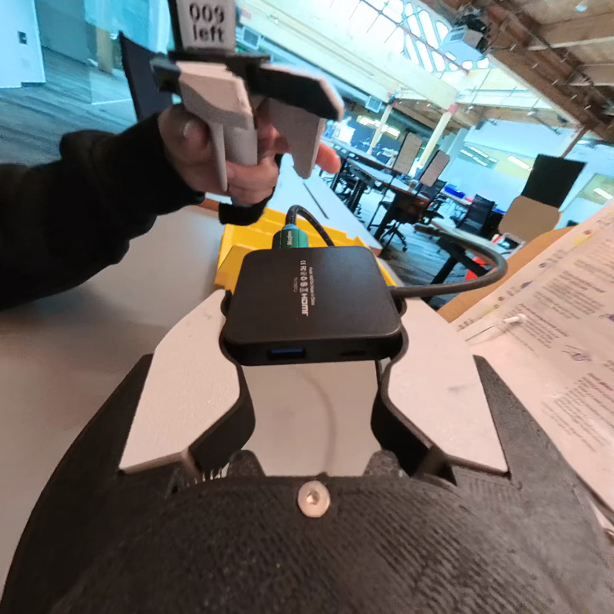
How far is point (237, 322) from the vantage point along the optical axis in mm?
97

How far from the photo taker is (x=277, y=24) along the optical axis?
16.571 ft

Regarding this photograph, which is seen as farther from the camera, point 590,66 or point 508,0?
point 590,66

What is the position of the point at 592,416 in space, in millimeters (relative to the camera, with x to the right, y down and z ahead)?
(270, 104, 250)

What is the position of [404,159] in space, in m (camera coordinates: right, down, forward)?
(0.959, -1.432, 2.641)

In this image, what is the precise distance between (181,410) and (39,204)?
27.9 centimetres

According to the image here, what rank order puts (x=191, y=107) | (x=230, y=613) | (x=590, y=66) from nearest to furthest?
(x=230, y=613), (x=191, y=107), (x=590, y=66)

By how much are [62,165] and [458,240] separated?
37.9cm

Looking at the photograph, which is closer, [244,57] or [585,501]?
[585,501]

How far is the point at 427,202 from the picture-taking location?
3.40 metres

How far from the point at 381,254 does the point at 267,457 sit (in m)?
3.48

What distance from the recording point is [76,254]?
0.26 meters

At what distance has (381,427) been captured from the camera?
7.5 cm

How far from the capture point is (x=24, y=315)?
0.985 ft

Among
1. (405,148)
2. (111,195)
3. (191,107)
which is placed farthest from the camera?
(405,148)

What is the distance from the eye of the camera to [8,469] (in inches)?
7.92

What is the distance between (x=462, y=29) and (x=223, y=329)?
230.88 inches

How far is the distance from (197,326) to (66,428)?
0.23 meters

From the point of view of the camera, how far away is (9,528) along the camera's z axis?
0.18m

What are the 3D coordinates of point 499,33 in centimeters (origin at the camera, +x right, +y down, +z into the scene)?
(302.6, -427.4, 421.6)

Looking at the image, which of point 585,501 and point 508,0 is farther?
point 508,0

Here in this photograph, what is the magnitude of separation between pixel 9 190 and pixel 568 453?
1.771 feet

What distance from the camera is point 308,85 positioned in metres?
0.14
